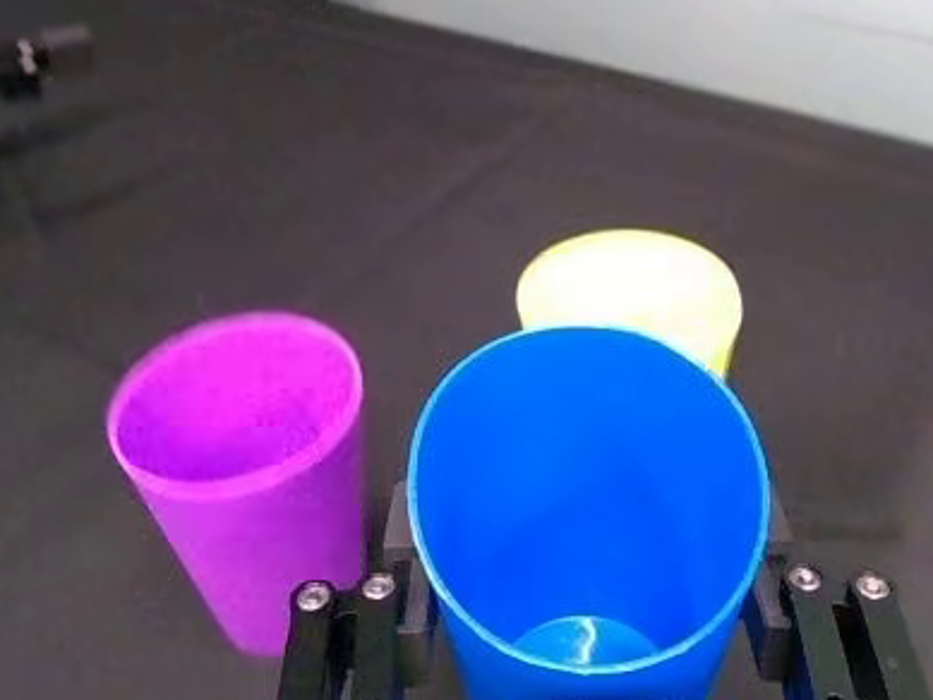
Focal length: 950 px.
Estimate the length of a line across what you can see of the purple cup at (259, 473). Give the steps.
Real size ≈ 5.6 cm
Opposite edges: (165, 532), (360, 411)
Size in the image = √((360 - 165)² + (532 - 411)²) = 229 px
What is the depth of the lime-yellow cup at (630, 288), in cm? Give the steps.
Real size ≈ 6.6 cm
Opposite edges: (528, 263), (740, 316)
Size in the image = √((740 - 528)² + (316 - 263)²) = 219 px
Distance = focal length · real size / size in the image = 950 · 6.6 / 219 = 28.6 cm
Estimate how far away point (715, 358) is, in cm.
25.2
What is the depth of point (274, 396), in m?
0.276
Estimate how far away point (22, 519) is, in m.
0.316
